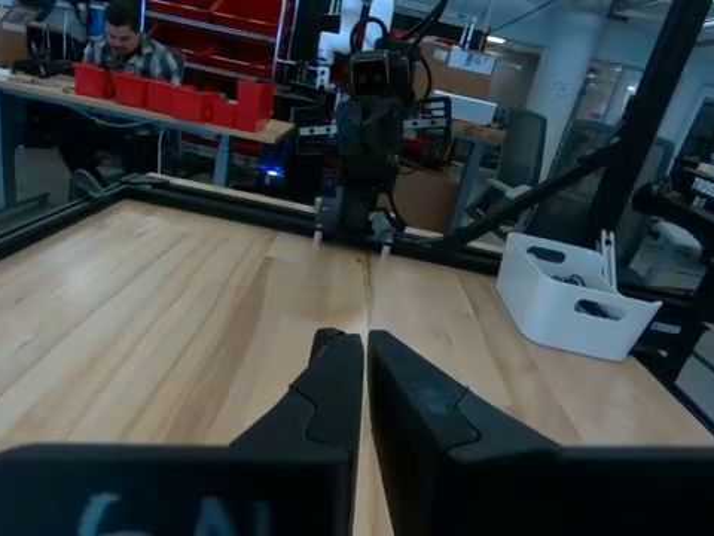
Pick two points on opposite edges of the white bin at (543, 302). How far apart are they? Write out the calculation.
True size ≈ 18.9 cm
Edge pixels: (498, 281), (651, 318)
Size in the image = √((651 - 498)² + (318 - 281)²) = 157 px
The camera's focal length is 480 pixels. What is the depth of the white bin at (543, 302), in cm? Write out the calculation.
Depth = focal length · true size / size in the image = 480 · 18.9 / 157 = 57.8 cm
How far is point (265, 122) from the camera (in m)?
2.328
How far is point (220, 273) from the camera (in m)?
0.576
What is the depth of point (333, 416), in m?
0.067
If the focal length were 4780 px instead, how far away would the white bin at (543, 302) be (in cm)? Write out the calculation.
Depth = focal length · true size / size in the image = 4780 · 18.9 / 157 = 575.4 cm
